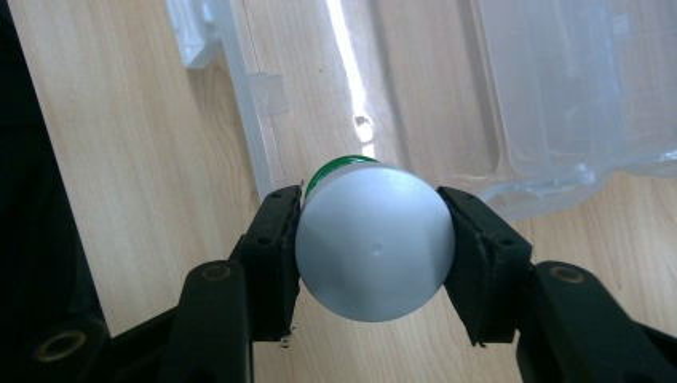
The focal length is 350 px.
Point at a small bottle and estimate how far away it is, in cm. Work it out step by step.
Pixel: (374, 232)
Endpoints: (298, 223), (450, 261)
Size in pixels = sqrt((450 - 298)^2 + (261 - 223)^2) = 157 px
True size: about 3.9 cm
Distance from the camera = focal length * true size / size in pixels = 350 * 3.9 / 157 = 8.7 cm
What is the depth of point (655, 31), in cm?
29.7
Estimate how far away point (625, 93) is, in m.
0.29
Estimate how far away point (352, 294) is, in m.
0.09
